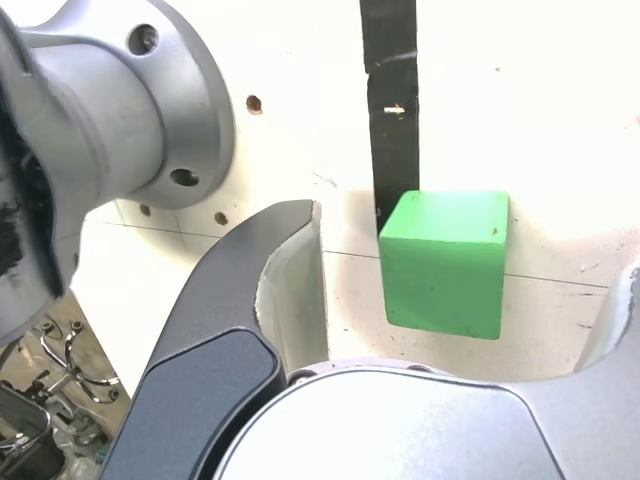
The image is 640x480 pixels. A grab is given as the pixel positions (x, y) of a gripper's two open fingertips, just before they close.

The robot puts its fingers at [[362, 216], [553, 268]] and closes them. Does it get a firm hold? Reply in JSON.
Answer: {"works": true}

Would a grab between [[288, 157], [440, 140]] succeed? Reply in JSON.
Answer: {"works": false, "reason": "misses"}

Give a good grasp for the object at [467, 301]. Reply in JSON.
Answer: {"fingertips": [[375, 240], [539, 250]]}

